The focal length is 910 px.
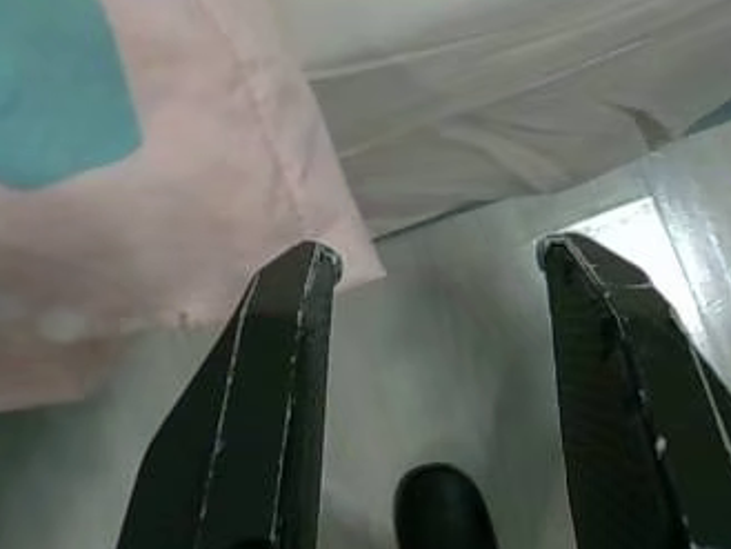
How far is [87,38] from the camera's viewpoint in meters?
0.210

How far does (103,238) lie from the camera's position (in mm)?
232

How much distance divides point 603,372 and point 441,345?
2.071ft

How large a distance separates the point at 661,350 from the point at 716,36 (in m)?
0.304

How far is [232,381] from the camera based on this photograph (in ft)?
0.271

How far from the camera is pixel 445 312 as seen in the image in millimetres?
718

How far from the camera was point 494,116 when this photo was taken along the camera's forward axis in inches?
13.96

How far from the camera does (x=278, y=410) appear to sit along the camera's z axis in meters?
0.080

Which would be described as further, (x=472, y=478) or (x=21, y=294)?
(x=472, y=478)

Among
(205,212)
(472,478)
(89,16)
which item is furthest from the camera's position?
(472,478)

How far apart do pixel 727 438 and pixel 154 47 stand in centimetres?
18.0

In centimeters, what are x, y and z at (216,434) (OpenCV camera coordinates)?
(-1.3, 1.3, 7.8)

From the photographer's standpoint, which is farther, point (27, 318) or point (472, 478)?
point (472, 478)

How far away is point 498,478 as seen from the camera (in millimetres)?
711

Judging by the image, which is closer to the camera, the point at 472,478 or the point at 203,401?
the point at 203,401

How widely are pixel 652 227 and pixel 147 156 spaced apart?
563 mm

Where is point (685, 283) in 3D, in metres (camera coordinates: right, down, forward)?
(0.250, 0.005, 0.710)

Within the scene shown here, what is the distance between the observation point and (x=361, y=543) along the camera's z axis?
716 mm

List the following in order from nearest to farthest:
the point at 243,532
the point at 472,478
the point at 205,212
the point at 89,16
the point at 243,532
the point at 89,16
the point at 205,212
the point at 472,478

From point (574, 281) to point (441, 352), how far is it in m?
0.622

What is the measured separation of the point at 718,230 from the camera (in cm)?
71.0

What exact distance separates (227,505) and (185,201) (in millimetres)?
169

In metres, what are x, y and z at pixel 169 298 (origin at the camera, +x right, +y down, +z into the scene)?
(-0.054, 0.006, 0.255)
